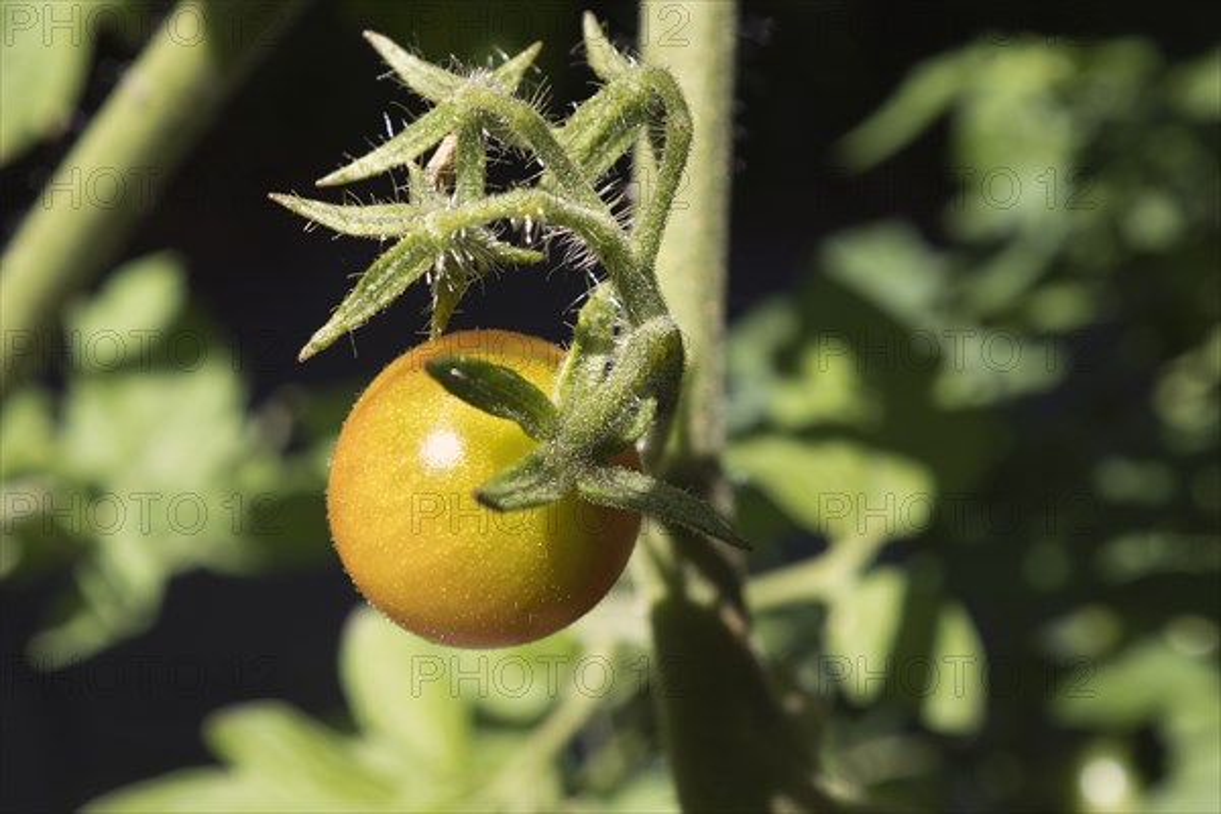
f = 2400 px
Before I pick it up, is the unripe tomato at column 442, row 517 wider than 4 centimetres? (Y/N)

N

